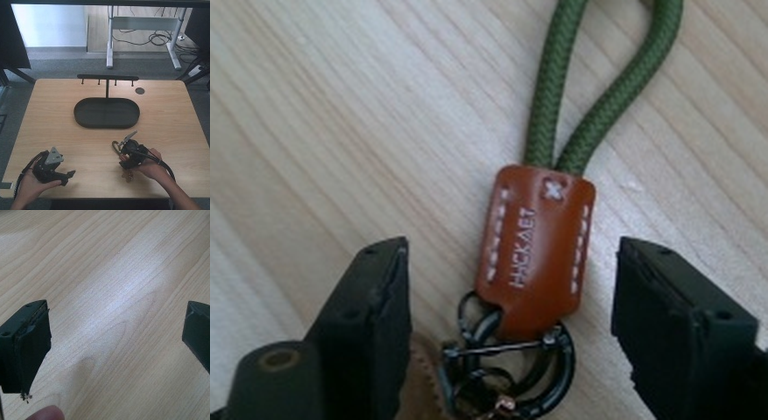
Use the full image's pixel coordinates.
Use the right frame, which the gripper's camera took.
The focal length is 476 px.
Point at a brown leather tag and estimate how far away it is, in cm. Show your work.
Location: (533, 219)
Edges: (519, 339), (547, 169)
Apparent size = √((547 - 519)² + (339 - 169)²) = 172 px
True size ≈ 4.0 cm
Distance from the camera = focal length · true size / apparent size = 476 · 4.0 / 172 = 11.1 cm
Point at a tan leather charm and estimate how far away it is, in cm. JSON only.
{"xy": [419, 416], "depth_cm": 11.4}
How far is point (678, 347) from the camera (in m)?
0.073
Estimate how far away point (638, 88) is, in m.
0.118
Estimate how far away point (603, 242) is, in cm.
12.1
